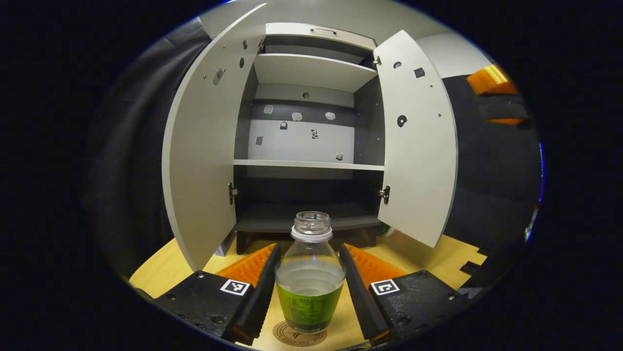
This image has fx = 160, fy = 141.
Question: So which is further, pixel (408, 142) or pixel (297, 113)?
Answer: pixel (297, 113)

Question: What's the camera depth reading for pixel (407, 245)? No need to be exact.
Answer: 490 mm

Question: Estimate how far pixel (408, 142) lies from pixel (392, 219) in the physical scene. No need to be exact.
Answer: 257 mm

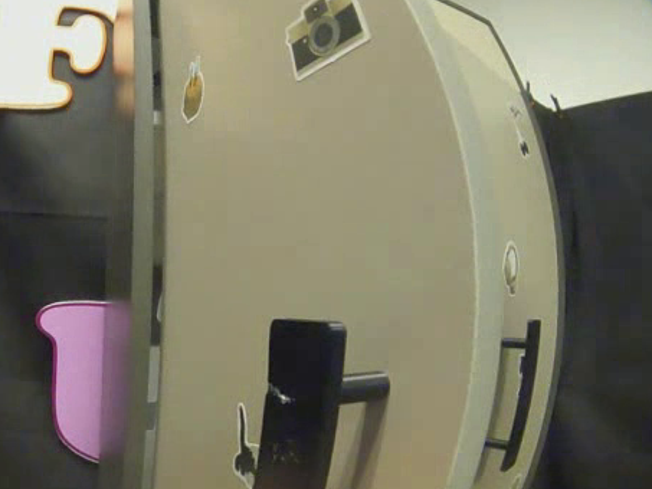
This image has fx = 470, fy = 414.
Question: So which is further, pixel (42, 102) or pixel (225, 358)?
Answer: pixel (42, 102)

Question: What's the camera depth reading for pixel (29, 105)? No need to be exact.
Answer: 531 mm

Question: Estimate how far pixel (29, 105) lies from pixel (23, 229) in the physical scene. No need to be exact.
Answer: 212 mm

